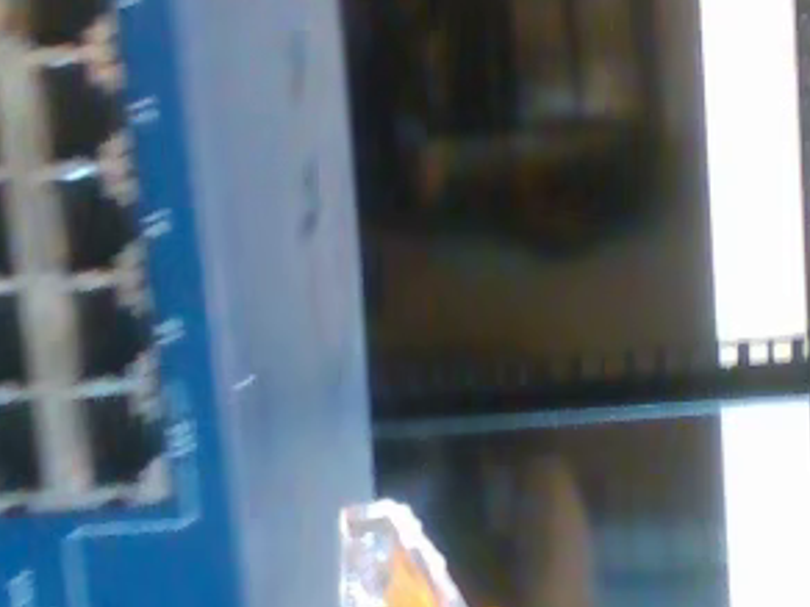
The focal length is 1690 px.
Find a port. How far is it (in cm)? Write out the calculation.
Location: (79, 106)
Edge pixels: (75, 65), (89, 156)
Apparent size = sqrt((89 - 75)**2 + (156 - 65)**2) = 92 px
Actual size ~ 1.1 cm
Distance = focal length * actual size / apparent size = 1690 * 1.1 / 92 = 20.2 cm
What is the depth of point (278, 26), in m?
0.306
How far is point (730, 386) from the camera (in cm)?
94.9
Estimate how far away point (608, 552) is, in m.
2.962
